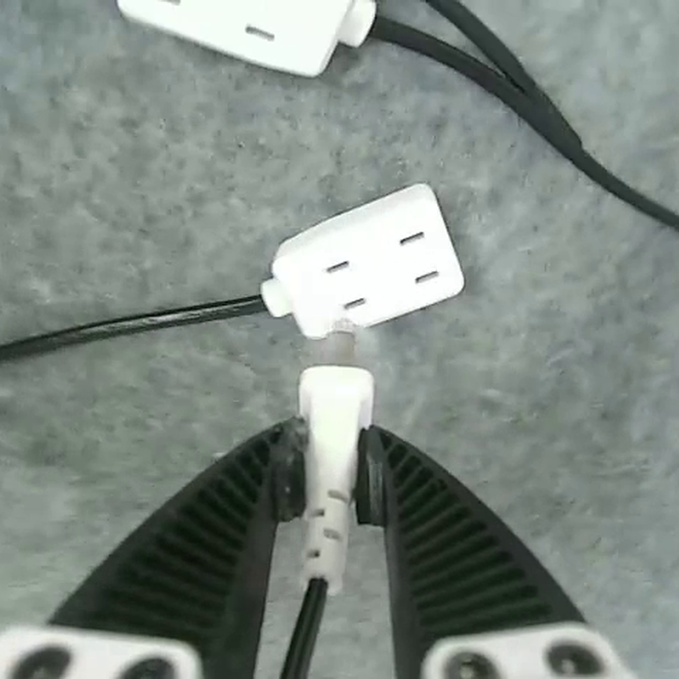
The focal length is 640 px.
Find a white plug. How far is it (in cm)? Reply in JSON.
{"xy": [378, 262], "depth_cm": 17.8}
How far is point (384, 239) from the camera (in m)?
0.175
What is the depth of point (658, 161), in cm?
19.1
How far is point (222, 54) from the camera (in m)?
0.171
